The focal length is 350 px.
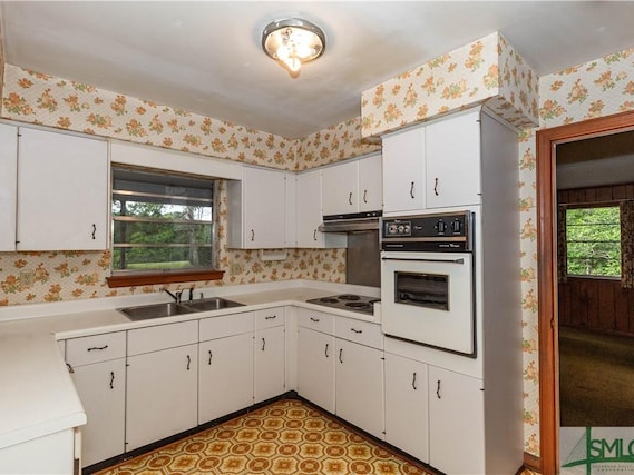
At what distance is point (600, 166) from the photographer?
442 centimetres

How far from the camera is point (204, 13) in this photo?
5.53 ft

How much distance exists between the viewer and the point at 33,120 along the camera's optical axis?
89.4 inches

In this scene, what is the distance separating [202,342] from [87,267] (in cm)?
105

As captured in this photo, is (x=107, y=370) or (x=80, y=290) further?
(x=80, y=290)

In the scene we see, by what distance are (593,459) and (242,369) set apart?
2.57m

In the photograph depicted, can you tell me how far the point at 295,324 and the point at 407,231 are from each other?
1.50 m

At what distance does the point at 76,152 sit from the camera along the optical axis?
7.88 feet

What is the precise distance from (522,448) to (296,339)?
185 cm

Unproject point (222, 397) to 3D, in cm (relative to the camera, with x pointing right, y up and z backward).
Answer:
(-75, -128, -280)

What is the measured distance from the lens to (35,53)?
6.78 ft

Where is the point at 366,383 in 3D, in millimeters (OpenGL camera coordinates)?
(362, -1078, -2599)

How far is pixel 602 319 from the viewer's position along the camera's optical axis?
588 cm

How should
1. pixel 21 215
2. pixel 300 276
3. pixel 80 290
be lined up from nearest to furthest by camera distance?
pixel 21 215
pixel 80 290
pixel 300 276

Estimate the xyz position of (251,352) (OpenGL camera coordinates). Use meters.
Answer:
(-0.56, -0.97, -2.98)

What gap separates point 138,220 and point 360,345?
2.13 metres

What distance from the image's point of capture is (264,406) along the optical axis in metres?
3.09

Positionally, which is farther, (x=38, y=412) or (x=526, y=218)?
(x=526, y=218)

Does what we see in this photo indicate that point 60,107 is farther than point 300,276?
No

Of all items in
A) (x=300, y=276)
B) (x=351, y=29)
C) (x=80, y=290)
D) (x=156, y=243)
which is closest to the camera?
(x=351, y=29)

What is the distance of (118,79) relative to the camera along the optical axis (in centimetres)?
239

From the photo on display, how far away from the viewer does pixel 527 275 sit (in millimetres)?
2349

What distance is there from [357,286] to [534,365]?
159 centimetres
